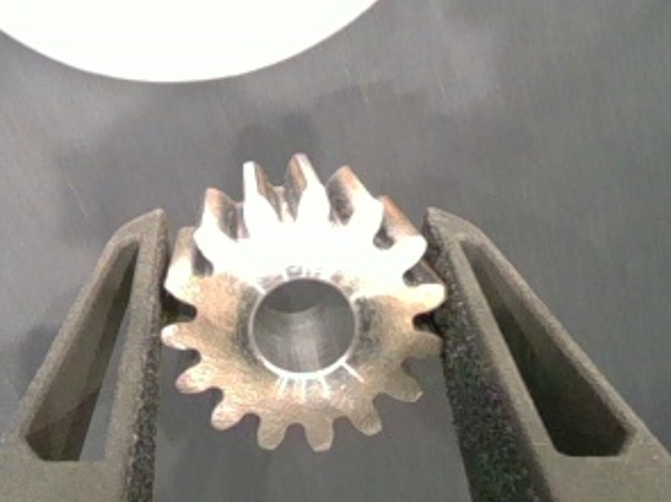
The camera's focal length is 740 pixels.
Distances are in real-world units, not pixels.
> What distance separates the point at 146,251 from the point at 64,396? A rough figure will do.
Approx. 3 cm
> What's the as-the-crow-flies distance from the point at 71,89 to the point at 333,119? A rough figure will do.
Approx. 6 cm
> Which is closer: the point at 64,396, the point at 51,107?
The point at 64,396
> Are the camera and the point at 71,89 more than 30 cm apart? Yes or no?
No
